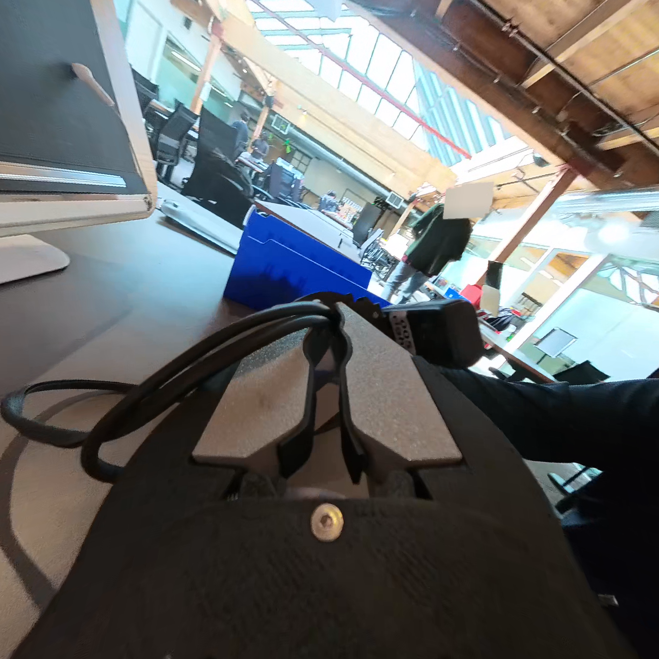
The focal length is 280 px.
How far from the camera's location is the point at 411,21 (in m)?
3.169

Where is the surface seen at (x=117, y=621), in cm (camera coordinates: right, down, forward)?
(-3.0, 4.1, 3.9)

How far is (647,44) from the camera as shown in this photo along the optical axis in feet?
8.022

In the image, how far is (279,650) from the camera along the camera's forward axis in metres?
0.037

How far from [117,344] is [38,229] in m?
0.090

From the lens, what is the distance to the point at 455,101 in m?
4.658

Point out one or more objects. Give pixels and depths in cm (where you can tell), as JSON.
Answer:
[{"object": "table", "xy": [107, 285], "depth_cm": 27.3}, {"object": "person", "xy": [435, 242], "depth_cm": 201.1}, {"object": "monitor", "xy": [53, 142], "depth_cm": 17.6}, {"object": "black coiled cable", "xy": [214, 351]}, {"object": "blue bin", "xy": [292, 271], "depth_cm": 36.9}]

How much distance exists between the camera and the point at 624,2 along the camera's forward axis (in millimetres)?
2163

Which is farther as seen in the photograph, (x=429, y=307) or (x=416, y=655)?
(x=429, y=307)

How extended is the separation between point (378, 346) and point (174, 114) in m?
3.955

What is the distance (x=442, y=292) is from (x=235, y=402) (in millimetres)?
4176

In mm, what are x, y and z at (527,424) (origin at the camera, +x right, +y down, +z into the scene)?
(270, 130, 378)

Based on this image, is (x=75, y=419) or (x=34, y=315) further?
(x=34, y=315)

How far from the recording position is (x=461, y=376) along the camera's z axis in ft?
1.290

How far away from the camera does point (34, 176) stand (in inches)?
6.30

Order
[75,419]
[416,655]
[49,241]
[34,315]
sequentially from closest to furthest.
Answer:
[416,655] < [75,419] < [34,315] < [49,241]

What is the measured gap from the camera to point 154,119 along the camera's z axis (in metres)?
3.089

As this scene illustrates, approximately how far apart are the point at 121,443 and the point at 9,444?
0.149 feet
